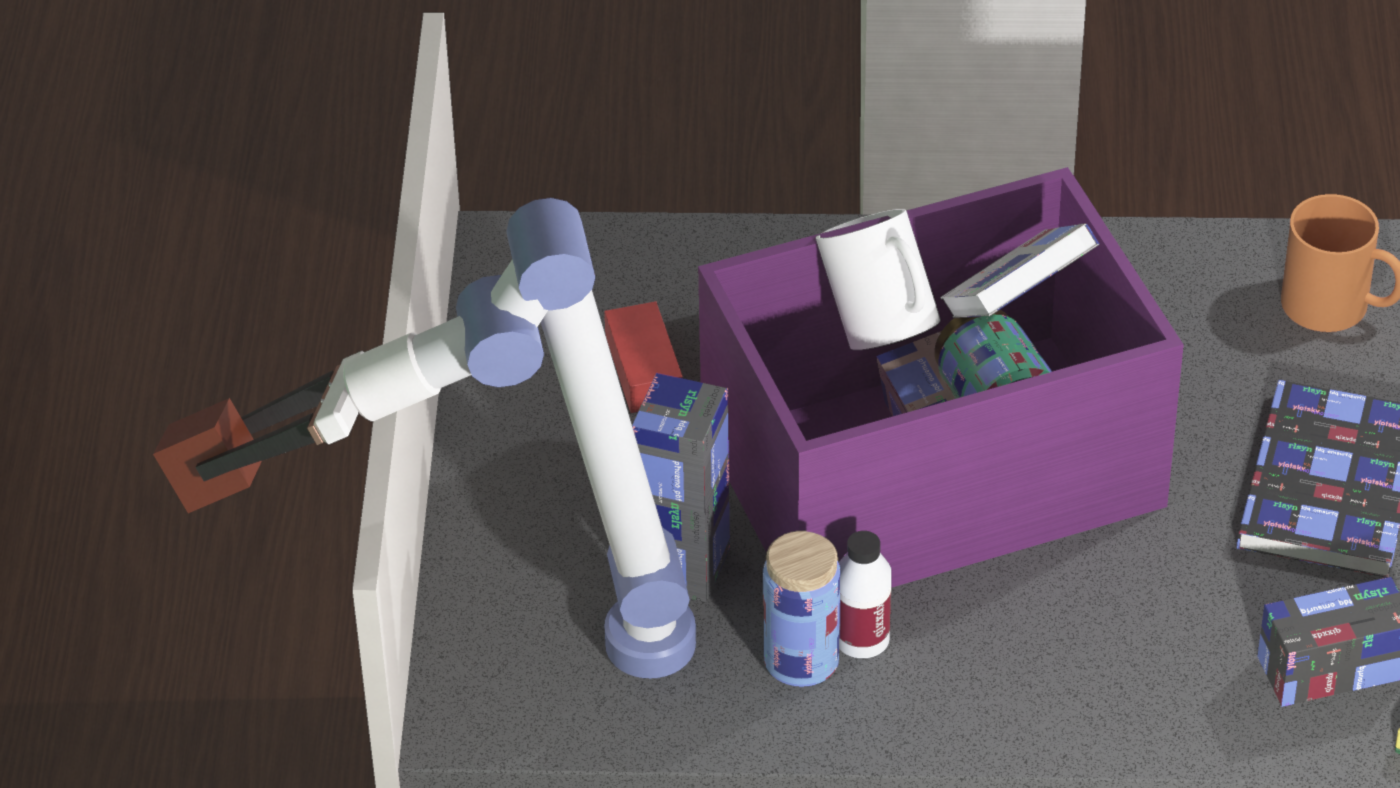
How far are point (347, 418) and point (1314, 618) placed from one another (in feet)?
3.015

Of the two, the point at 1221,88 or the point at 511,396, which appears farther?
the point at 1221,88

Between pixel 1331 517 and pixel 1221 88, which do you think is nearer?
pixel 1331 517

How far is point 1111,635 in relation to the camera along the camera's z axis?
3705 millimetres

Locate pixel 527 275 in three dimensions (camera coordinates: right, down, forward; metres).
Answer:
(-0.143, -0.098, 3.290)

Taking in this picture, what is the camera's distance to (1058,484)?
373.5 cm

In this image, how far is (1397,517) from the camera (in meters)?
3.774

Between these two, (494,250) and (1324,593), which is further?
(494,250)

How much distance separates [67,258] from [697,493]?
1.822m

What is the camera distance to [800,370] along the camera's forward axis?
12.718 feet

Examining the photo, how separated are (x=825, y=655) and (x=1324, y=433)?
571 mm

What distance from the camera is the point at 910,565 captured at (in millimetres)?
3738

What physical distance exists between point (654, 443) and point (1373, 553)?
0.696 meters

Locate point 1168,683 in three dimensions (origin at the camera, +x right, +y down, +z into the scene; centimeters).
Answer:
(43.1, 26.7, 366.3)

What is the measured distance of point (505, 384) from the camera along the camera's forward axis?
333.8 cm

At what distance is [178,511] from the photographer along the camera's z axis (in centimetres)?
491.4

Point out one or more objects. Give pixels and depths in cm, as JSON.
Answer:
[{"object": "jar", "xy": [801, 609], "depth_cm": 358.3}, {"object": "mug", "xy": [1333, 264], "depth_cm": 391.4}]

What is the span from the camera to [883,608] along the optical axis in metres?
3.652
